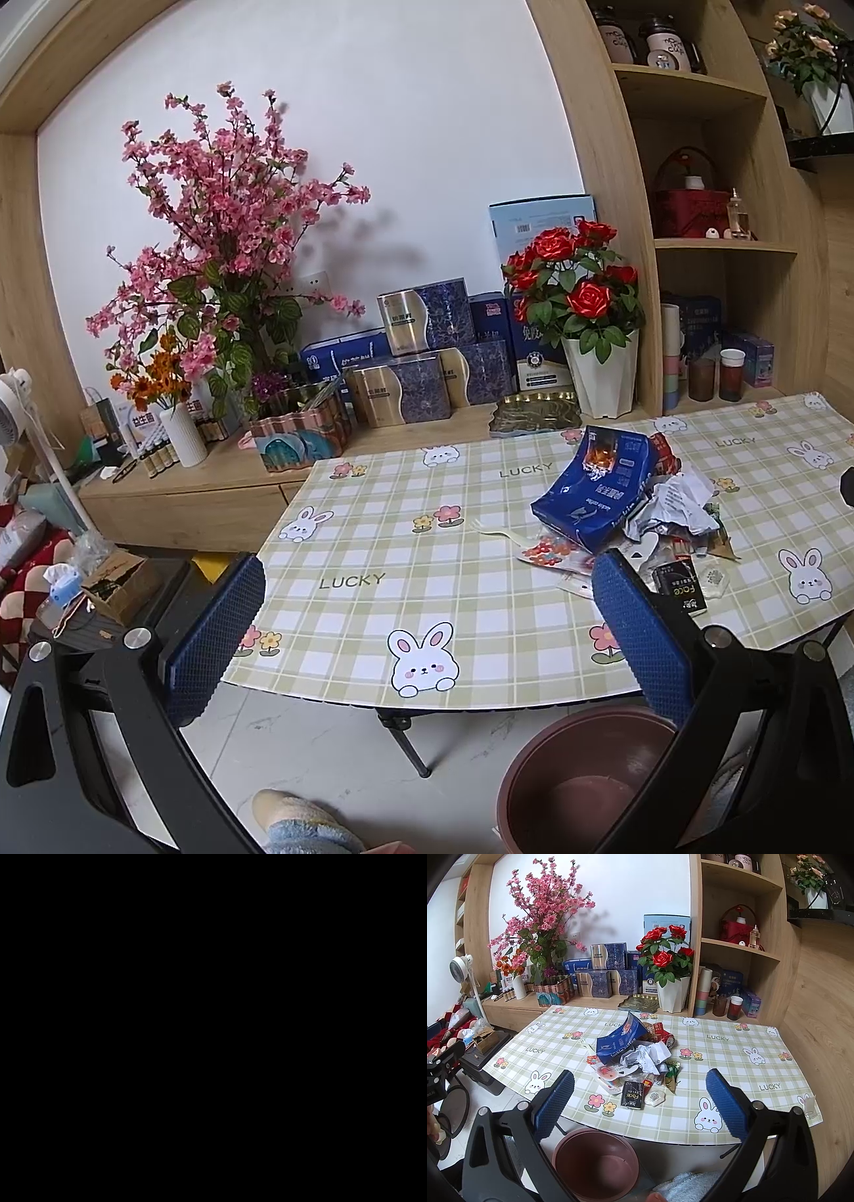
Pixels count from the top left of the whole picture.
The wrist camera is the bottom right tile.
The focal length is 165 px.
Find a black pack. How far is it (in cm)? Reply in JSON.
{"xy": [631, 1094], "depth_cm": 36.1}
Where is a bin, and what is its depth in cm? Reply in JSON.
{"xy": [595, 1162], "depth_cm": 48.6}
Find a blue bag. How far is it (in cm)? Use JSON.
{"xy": [619, 1041], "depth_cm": 45.4}
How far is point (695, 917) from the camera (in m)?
0.61
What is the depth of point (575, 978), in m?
1.05
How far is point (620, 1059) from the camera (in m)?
0.42
